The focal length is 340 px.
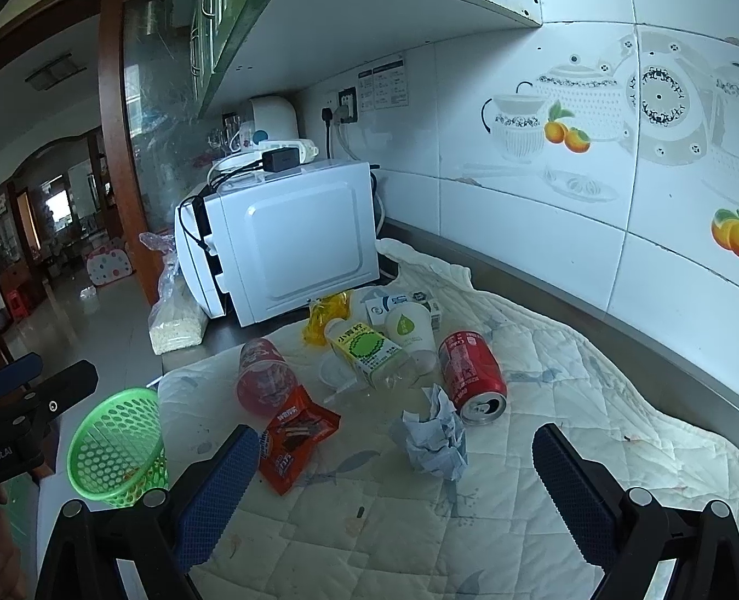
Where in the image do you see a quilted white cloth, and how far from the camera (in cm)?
[372, 557], 23.8 cm

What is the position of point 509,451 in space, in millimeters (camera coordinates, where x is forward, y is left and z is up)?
(321, -153, -165)

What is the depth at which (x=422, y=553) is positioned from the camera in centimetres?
23.7

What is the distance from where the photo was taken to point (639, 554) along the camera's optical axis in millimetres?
36

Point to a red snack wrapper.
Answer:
[294, 442]

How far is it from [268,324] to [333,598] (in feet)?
1.555

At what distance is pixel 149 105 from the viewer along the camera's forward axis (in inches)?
35.80

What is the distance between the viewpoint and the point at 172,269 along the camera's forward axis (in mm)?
614

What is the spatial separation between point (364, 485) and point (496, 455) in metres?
0.147

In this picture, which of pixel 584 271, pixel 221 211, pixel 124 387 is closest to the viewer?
pixel 584 271

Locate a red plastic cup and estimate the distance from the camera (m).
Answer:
(265, 379), 0.384 m

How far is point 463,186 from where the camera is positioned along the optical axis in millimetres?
503

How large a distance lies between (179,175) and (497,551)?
143.8 cm

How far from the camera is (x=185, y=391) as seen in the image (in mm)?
451

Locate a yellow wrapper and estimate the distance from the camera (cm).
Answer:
[328,313], 51.2 cm

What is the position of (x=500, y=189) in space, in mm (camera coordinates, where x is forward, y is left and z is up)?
(440, -184, 162)

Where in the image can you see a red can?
(471, 376)

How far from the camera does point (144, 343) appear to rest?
1.994m

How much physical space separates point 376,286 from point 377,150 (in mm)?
293

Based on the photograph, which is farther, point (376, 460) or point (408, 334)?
point (408, 334)

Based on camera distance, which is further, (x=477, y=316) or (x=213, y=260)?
(x=213, y=260)

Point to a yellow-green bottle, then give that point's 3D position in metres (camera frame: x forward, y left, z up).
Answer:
(370,352), at (0.398, 0.000, -0.062)

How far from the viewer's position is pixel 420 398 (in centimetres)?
40.9
